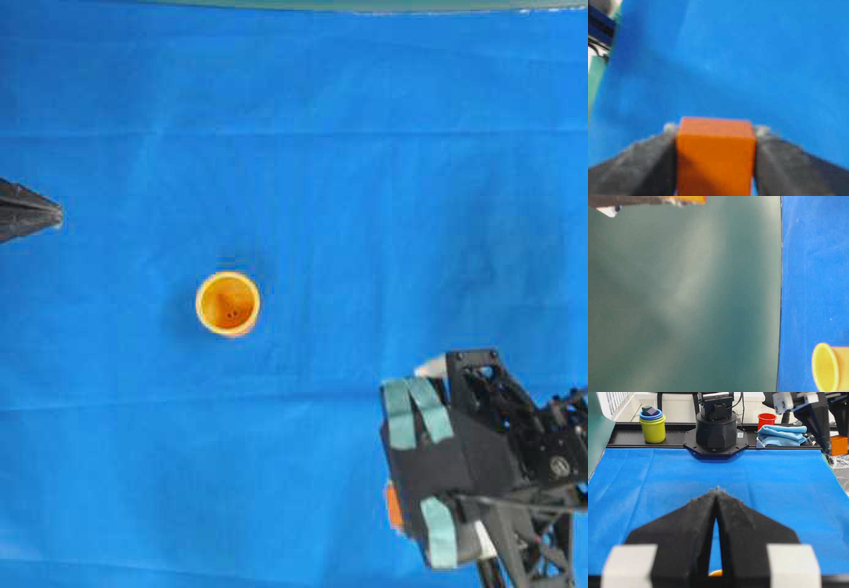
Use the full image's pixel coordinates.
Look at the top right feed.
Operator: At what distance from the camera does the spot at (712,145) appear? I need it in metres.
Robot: 0.144 metres
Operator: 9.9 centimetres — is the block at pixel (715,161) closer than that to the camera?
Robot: no
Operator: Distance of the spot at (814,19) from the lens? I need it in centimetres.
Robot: 37.9 centimetres
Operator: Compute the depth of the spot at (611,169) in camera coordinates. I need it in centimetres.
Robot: 10.3 centimetres
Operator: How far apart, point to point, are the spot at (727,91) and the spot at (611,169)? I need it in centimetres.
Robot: 28.1 centimetres
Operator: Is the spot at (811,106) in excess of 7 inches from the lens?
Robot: yes
